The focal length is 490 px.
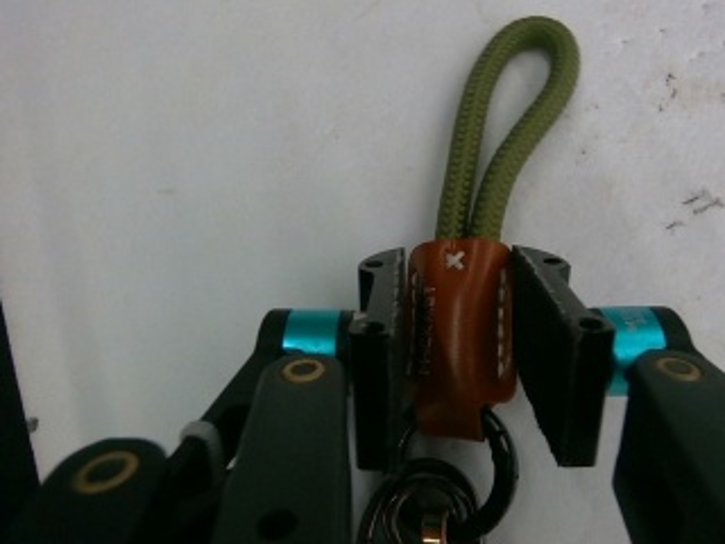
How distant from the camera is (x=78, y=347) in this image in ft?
0.386

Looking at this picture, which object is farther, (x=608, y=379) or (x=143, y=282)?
(x=143, y=282)

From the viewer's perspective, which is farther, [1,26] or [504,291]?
[1,26]

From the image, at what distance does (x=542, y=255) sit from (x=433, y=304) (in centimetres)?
2.2

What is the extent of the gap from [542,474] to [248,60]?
0.124 metres

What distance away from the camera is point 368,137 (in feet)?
0.405

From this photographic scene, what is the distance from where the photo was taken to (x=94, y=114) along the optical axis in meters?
0.134

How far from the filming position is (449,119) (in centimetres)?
12.3

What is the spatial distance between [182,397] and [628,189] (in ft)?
0.372

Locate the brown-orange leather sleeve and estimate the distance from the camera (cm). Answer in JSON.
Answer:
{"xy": [461, 334], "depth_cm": 8.2}

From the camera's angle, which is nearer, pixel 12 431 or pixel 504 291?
pixel 504 291

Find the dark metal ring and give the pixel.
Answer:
[442,495]

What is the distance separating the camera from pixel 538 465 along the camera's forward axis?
9.9 centimetres

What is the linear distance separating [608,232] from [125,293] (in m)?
0.114

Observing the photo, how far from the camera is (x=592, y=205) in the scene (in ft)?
0.369

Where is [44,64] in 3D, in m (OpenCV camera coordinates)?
(-0.085, -0.056, 0.140)

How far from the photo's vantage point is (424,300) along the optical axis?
0.286ft

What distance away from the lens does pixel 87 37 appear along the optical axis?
14.1cm

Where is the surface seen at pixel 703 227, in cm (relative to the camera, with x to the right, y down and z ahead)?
(8.0, -1.0, 10.8)
